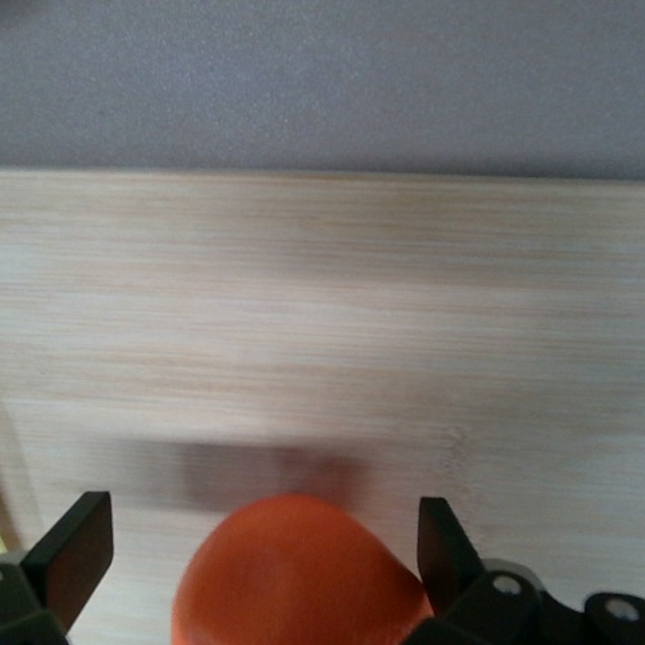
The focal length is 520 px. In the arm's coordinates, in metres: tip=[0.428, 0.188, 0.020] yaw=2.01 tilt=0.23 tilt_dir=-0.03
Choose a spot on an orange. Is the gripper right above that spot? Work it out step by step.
Orange: pixel (294, 578)
Going straight down, the gripper lands at: (265, 525)
Offset right in the image ≈ 0.014 m
Offset up in the image ≈ 0.010 m, ignoring height (the point only appears below the landing spot because of the viewpoint)
Image right, in the arm's axes = (cos(yaw), sin(yaw)) = (cos(2.01), sin(2.01)) = (-0.425, 0.905)
Image up, in the arm's axes = (-sin(yaw), cos(yaw)) = (-0.905, -0.425)
Move = offset right × image right + offset up × image up = 0.014 × (-0.425, 0.905) + 0.010 × (-0.905, -0.425) = (-0.015, 0.008) m
Goal = tip + move = (0.428, 0.188) + (-0.015, 0.008) = (0.413, 0.196) m
Length of the move = √((-0.015)² + 0.008²) = 0.017 m
Lined up (within 0.02 m)? 0.017 < 0.02, so yes
